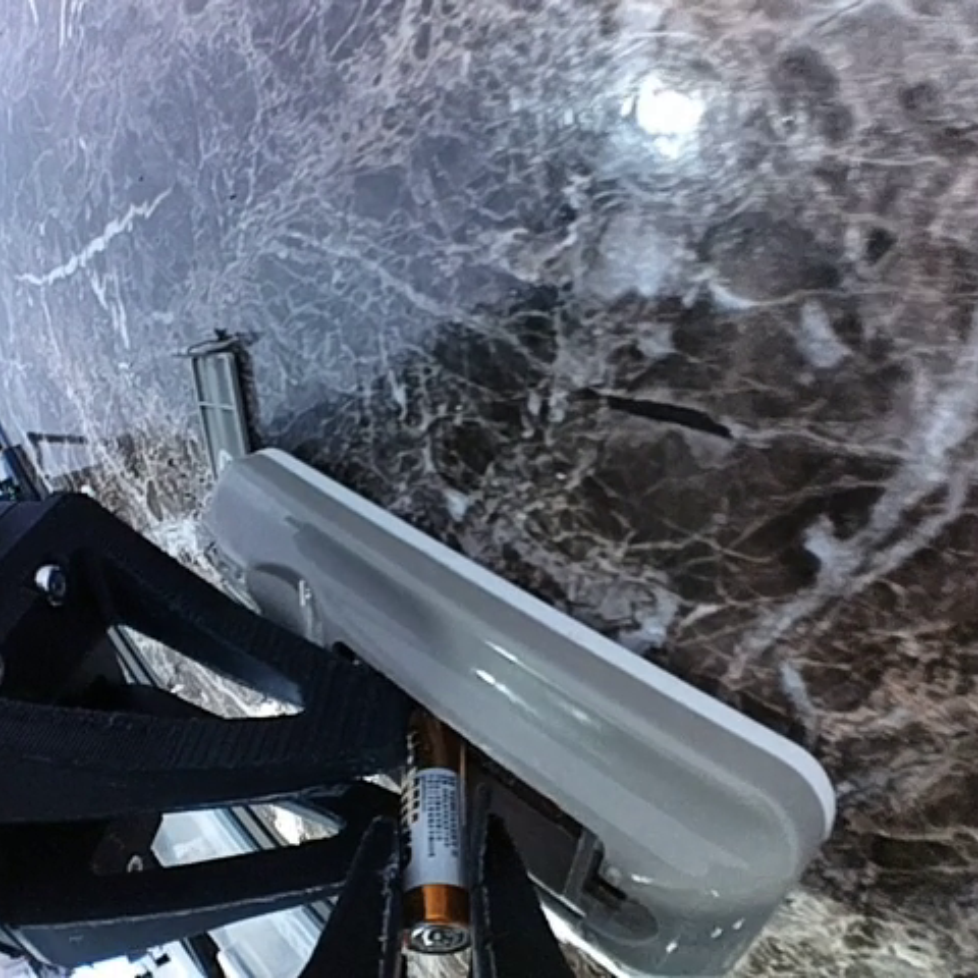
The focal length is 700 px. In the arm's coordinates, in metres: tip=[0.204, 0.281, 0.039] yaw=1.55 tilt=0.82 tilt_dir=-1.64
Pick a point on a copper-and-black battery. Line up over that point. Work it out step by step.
Copper-and-black battery: pixel (437, 895)
Spot straight below the gripper: (497, 800)
Error right in the image ≈ 0.009 m (measured in the arm's xy plane; from this camera angle, the point appears left of the landing spot)
Error up in the image ≈ 0.005 m (measured in the arm's xy plane; from this camera angle, the point appears below the landing spot)
Image right, in the arm's axes = (cos(yaw), sin(yaw)) = (cos(1.55), sin(1.55)) = (0.021, 1.000)
Image up, in the arm's axes = (-sin(yaw), cos(yaw)) = (-1.000, 0.021)
Move = error right × image right + error up × image up = 0.009 × (0.021, 1.000) + 0.005 × (-1.000, 0.021) = (-0.005, 0.009) m
Goal = tip + move = (0.204, 0.281) + (-0.005, 0.009) = (0.199, 0.290) m
Length of the move = √((-0.005)² + 0.009²) = 0.010 m
Lined up to begin with (within 0.02 m)? 0.010 < 0.02, so yes
